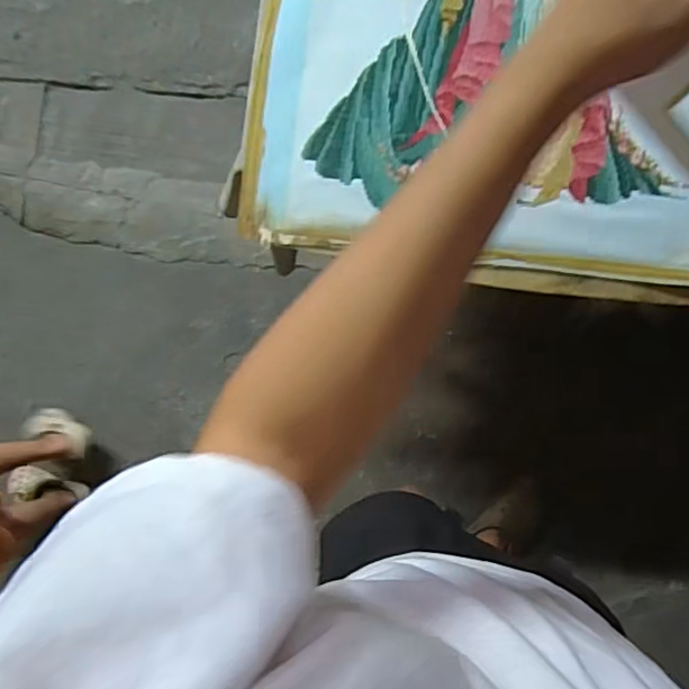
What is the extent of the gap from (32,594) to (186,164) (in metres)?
1.451

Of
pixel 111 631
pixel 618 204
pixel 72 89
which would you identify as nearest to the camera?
pixel 111 631

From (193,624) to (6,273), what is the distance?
157.2cm

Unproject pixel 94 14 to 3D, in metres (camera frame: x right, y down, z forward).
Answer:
(-0.575, -0.784, 1.696)

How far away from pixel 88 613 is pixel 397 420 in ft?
4.122

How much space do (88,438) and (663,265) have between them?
1.143 meters

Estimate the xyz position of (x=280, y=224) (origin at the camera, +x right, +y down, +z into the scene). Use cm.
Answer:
(-6.3, -13.1, 74.5)

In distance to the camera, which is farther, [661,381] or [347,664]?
[661,381]

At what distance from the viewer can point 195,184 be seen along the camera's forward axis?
152.2cm

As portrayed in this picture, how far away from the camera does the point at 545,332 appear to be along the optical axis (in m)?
1.455

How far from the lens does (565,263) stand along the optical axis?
0.705 meters

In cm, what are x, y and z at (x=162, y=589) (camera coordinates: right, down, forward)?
(-5.8, 8.2, 22.0)

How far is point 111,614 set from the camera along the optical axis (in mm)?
209

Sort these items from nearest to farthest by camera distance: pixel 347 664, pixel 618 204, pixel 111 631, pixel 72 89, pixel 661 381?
pixel 111 631 → pixel 347 664 → pixel 618 204 → pixel 661 381 → pixel 72 89

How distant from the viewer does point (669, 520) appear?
1359 millimetres

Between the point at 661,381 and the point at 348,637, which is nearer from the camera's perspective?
the point at 348,637

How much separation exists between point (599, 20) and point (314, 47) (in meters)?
0.556

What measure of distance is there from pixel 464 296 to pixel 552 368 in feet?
0.881

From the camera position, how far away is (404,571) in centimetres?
49.4

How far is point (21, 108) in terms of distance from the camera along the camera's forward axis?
1.656 m

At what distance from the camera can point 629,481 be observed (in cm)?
139.8

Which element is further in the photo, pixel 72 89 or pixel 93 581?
pixel 72 89

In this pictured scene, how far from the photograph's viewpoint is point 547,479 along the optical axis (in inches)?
57.27
